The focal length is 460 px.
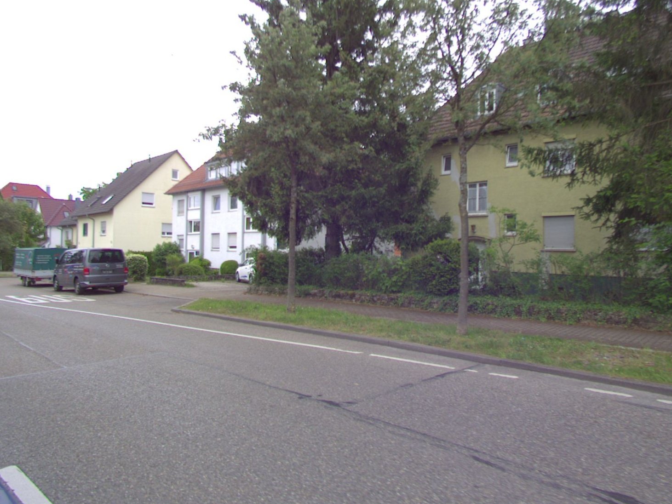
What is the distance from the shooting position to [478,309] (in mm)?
11170

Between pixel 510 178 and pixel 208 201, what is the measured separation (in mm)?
23059

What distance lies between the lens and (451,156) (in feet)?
68.2

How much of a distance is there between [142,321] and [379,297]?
6.34 m

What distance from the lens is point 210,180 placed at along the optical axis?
3459 cm

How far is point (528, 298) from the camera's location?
422 inches

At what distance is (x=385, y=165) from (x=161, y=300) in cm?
951

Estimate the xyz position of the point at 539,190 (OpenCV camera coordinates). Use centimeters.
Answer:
(802, -235, 1800)

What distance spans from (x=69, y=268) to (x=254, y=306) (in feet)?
38.1

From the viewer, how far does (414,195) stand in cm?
1965

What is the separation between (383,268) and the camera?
13.6 meters

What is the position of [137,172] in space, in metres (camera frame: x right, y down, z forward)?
(-20.74, -8.11, 47.97)

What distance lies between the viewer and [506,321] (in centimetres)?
1007

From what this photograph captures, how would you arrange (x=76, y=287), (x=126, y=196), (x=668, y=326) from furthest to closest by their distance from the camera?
(x=126, y=196) → (x=76, y=287) → (x=668, y=326)

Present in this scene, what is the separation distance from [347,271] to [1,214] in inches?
1453

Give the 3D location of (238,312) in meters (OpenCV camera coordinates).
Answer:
(-2.59, 1.57, 12.20)

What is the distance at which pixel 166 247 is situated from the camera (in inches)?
1441

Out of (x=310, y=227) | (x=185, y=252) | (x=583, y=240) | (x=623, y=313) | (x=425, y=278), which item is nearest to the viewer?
(x=623, y=313)

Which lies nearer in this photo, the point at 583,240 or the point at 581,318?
the point at 581,318

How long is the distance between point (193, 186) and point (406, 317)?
1126 inches

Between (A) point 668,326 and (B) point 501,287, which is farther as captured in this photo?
(B) point 501,287

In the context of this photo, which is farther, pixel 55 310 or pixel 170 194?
pixel 170 194

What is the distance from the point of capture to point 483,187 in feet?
65.0
